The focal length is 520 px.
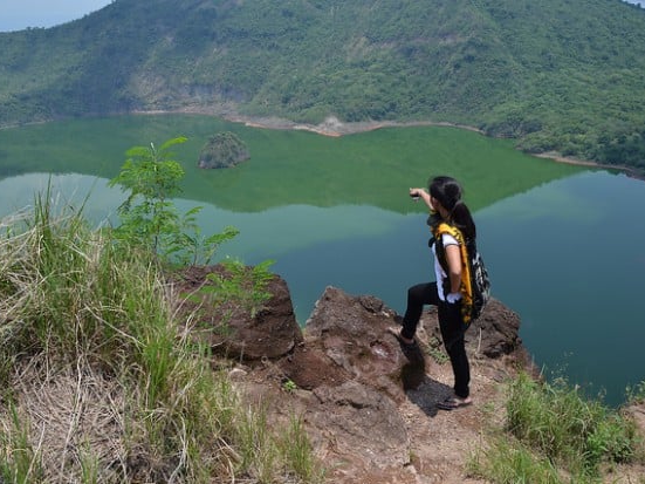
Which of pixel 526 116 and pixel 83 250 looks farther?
pixel 526 116

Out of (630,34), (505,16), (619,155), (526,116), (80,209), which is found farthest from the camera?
(505,16)

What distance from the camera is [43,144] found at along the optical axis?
172ft

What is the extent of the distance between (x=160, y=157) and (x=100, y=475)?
6.93ft

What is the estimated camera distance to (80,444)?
4.86 ft

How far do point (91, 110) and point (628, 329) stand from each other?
240 ft

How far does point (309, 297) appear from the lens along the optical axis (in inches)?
749

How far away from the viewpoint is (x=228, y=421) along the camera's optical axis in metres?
1.68

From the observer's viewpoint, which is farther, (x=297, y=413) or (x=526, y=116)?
(x=526, y=116)

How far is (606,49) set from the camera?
53124 millimetres

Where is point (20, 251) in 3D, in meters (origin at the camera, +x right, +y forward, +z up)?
(-0.99, 1.72, -0.03)

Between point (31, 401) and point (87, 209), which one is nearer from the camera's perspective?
point (31, 401)

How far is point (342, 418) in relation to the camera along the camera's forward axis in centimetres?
247

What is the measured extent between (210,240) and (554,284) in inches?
761

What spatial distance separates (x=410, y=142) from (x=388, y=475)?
4595cm

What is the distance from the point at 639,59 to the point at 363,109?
27.4 meters

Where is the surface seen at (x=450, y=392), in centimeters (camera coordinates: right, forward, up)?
(81, 326, -95)

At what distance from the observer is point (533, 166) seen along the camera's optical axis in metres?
35.4

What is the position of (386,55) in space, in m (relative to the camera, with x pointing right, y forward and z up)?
(8.32, 66.79, 24.02)

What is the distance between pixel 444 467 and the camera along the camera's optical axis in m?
2.31

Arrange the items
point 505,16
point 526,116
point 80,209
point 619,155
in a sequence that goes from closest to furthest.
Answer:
point 80,209
point 619,155
point 526,116
point 505,16

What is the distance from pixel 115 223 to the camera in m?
3.11

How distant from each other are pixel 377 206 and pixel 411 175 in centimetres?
755
